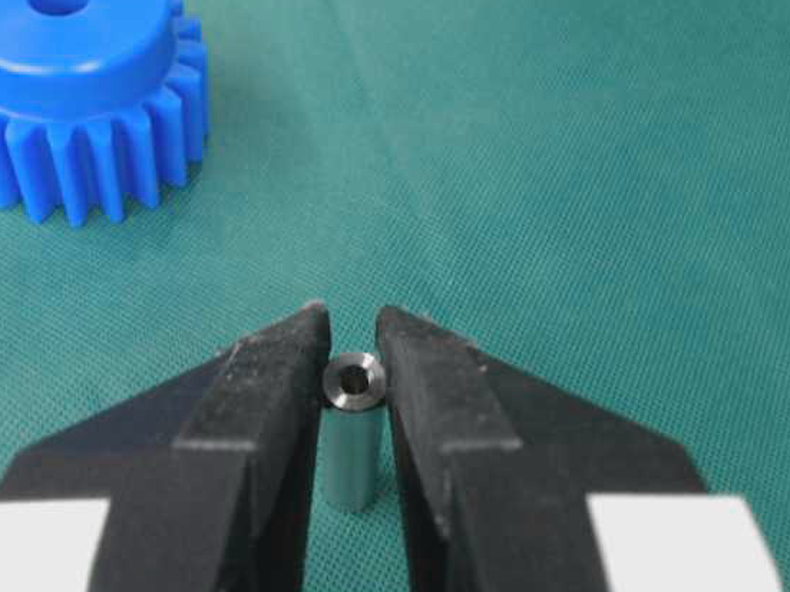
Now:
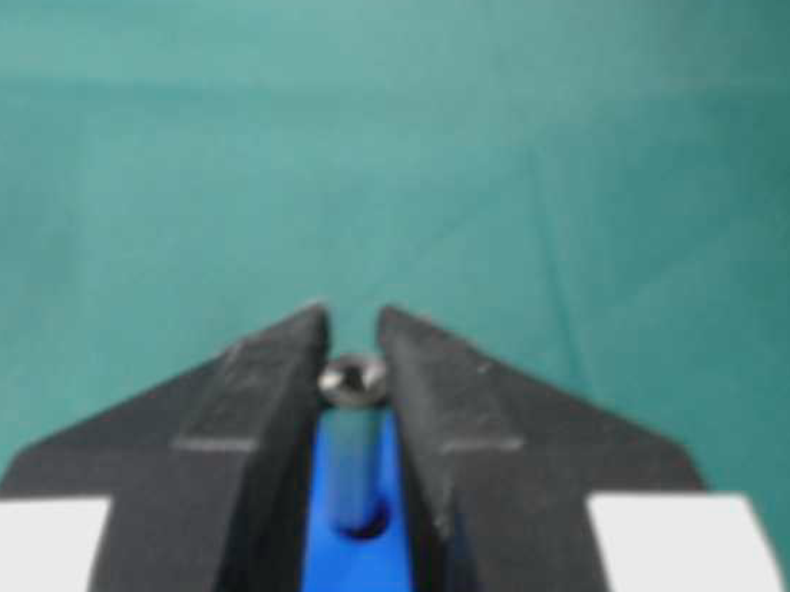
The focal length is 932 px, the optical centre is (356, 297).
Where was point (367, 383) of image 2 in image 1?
moved
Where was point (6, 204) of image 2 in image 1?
out of view
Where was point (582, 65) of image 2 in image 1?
out of view
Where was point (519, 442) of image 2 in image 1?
on the gripper
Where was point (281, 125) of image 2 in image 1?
out of view
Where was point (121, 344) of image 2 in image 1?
out of view
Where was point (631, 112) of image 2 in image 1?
out of view
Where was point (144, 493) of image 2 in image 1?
on the gripper
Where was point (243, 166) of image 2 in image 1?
out of view
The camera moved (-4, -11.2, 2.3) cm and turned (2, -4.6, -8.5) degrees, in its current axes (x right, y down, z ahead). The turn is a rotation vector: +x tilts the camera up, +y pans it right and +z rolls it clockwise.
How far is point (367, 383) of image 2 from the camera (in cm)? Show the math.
Match in image 1: it moved, so can't triangulate
Estimated depth ≈ 15.6 cm
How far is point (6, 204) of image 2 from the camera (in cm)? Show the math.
Match in image 1: out of view, so can't triangulate
Estimated depth ≈ 28.7 cm
